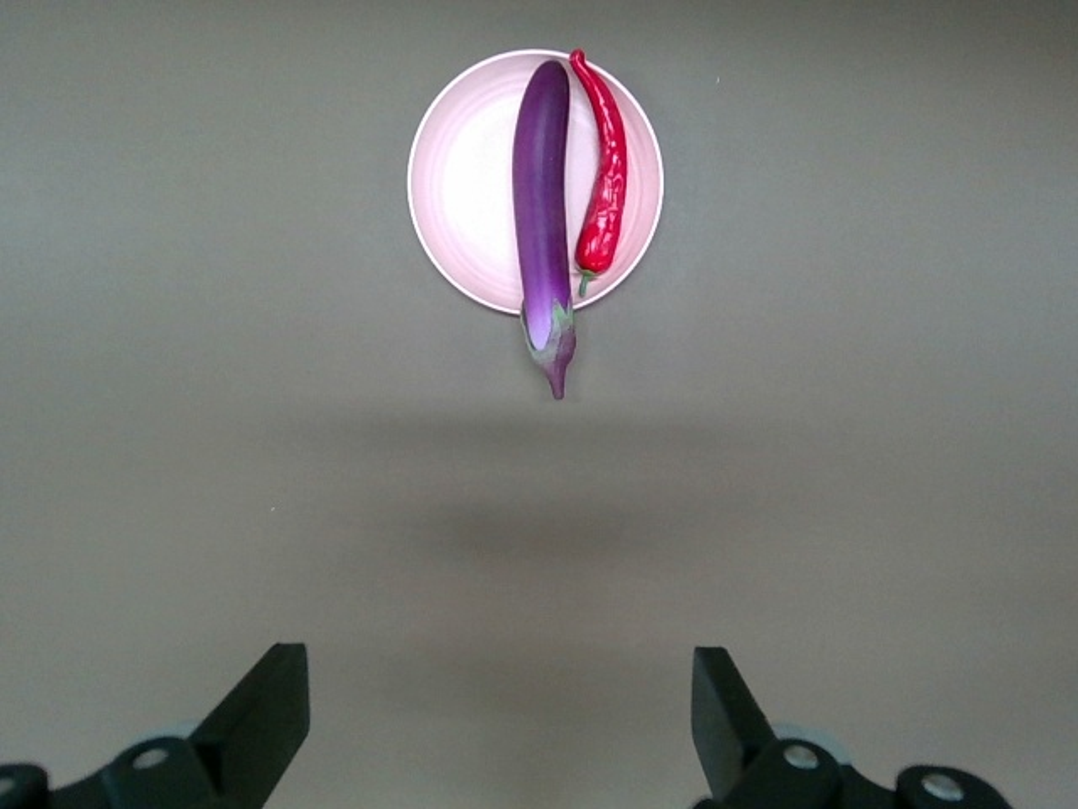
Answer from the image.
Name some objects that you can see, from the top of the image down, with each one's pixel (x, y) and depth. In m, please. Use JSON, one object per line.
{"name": "purple eggplant", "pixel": [541, 128], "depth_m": 0.477}
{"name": "pink plate", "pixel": [458, 169], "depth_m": 0.516}
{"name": "red chili pepper", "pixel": [598, 236], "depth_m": 0.496}

